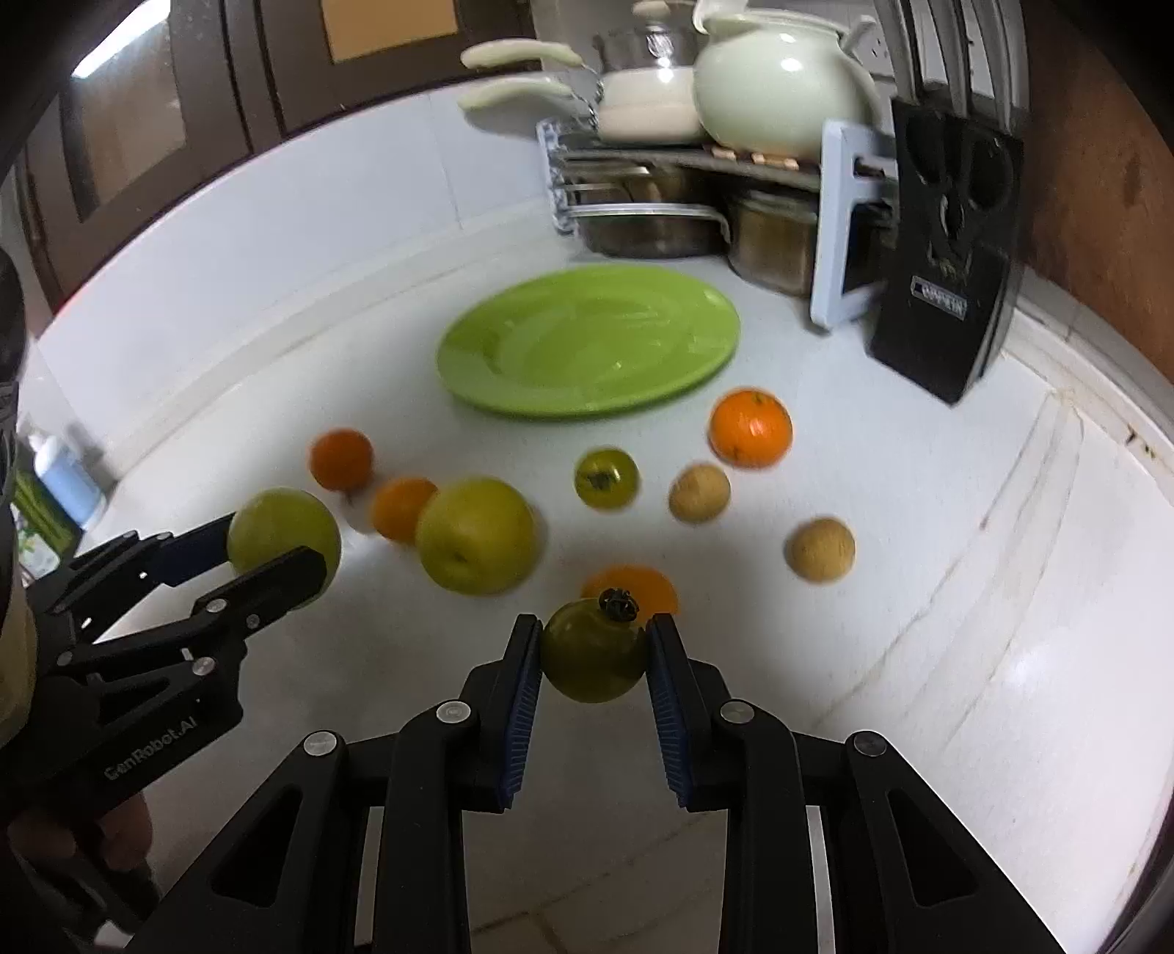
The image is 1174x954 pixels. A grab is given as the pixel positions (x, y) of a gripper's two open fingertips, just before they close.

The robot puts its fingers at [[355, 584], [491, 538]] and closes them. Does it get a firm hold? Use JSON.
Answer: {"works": false, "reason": "finger_hits_object"}

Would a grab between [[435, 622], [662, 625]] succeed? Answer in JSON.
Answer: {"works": false, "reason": "misses"}

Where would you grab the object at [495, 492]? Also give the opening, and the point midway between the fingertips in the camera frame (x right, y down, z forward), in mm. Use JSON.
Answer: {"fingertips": [[412, 579], [560, 527]], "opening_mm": 69, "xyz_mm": [-47, 22, 190]}

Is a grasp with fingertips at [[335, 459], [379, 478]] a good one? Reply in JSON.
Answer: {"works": true}

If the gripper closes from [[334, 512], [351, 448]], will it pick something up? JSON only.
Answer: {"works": true}

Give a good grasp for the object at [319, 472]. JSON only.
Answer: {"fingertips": [[305, 488], [399, 457]]}

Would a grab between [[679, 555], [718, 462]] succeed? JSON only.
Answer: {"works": false, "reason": "blocked"}

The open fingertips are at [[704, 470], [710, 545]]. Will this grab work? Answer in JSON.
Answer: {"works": true}

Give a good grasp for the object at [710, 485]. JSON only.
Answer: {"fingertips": [[689, 458], [706, 563]]}

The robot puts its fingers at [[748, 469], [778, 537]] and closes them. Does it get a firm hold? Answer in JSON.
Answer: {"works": false, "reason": "misses"}

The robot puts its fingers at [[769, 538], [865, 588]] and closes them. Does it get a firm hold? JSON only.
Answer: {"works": true}

